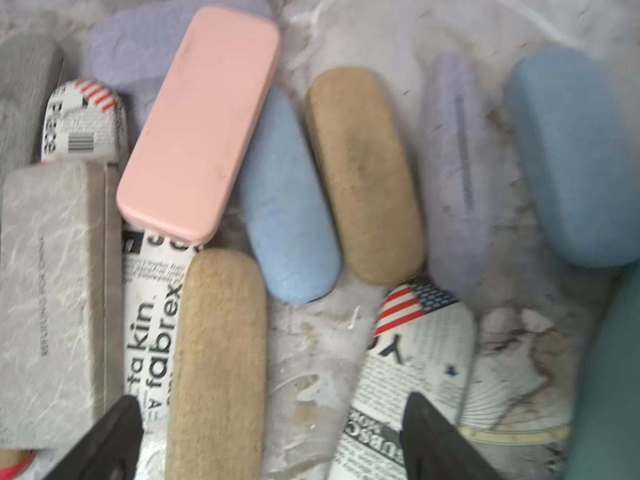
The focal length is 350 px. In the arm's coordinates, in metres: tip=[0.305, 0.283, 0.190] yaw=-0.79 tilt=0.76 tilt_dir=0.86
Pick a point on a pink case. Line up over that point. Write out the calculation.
Pink case: at (187, 155)
Going straight down, the gripper lands at: (289, 360)
Error right in the picture ≈ -0.066 m
Error up in the picture ≈ 0.124 m
Picture right, in the arm's axes = (cos(yaw), sin(yaw)) = (cos(-0.79), sin(-0.79)) = (0.704, -0.710)
Picture up, in the arm's axes = (-sin(yaw), cos(yaw)) = (0.710, 0.704)
Move = error right × picture right + error up × picture up = -0.066 × (0.704, -0.710) + 0.124 × (0.710, 0.704) = (0.042, 0.134) m
Target = tip + move = (0.305, 0.283) + (0.042, 0.134) = (0.347, 0.417) m
Length of the move = √(0.042² + 0.134²) = 0.140 m
Already lined up (within 0.02 m)? 0.140 ≥ 0.02, so no
